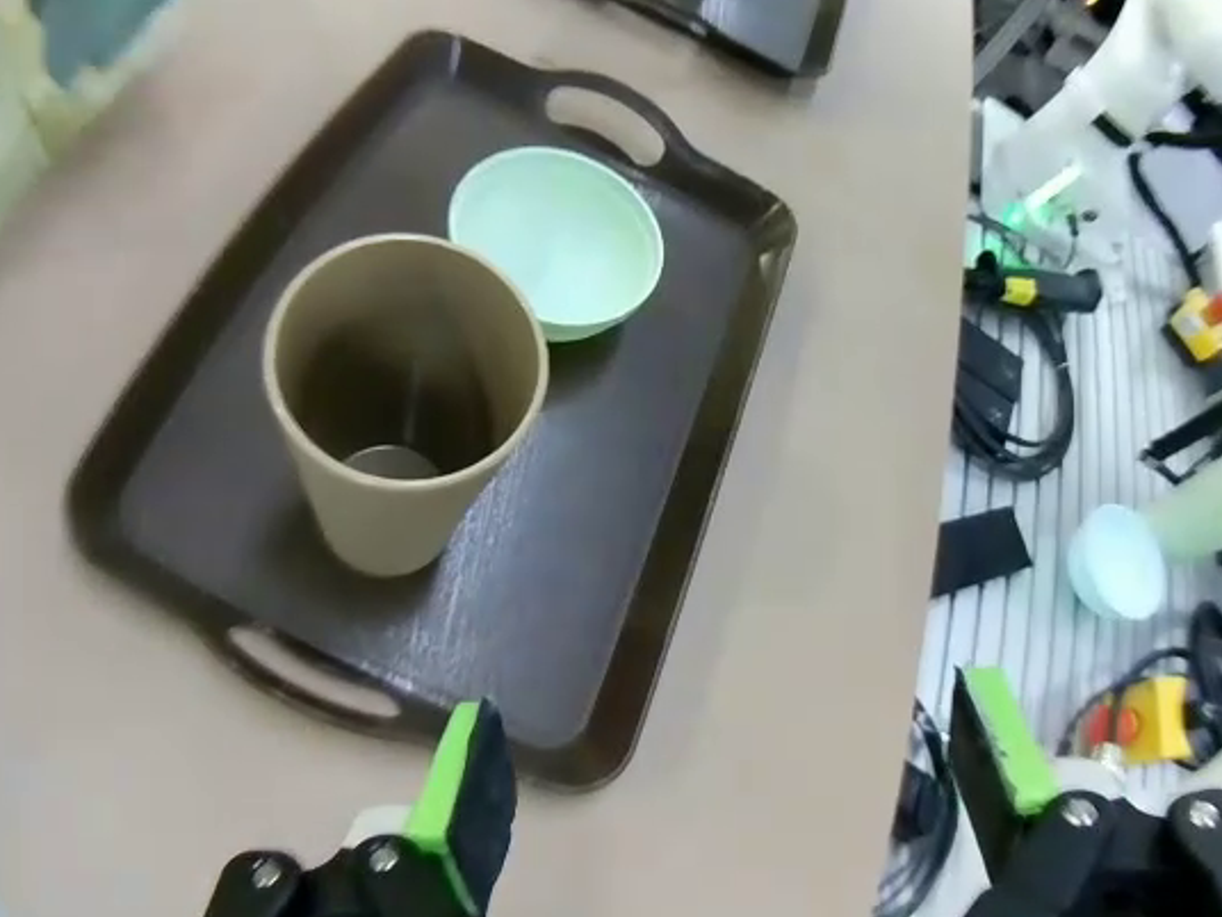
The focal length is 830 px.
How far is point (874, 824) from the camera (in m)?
0.402
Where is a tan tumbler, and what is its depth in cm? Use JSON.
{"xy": [404, 395], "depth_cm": 34.8}
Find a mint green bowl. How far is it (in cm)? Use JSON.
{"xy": [561, 240], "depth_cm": 45.4}
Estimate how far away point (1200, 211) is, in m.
2.129
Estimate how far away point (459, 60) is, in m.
0.500
